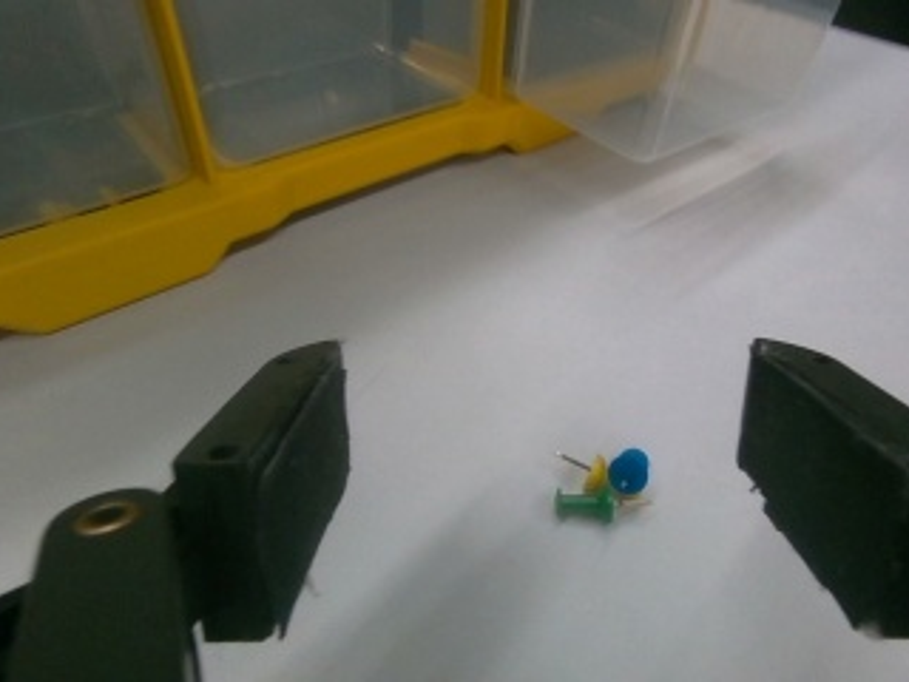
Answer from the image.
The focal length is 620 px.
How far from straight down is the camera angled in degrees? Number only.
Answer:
46
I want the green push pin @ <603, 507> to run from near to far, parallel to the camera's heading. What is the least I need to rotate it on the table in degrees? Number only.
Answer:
80
